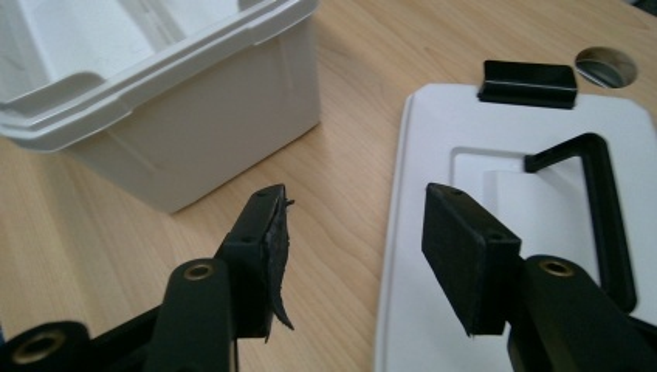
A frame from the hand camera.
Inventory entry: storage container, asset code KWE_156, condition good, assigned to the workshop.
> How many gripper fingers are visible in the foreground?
Two gripper fingers
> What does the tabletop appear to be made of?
The tabletop appears to be made of wood or a wood-effect laminate.
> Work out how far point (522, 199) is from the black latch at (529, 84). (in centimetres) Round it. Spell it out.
nine centimetres
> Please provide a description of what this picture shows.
The picture shows a black two-fingered gripper above a light wood-grain table, with an open, pale container on the left and a white lid-like panel with a black handle and a black clip on the right.
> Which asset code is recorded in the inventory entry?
KWE_156
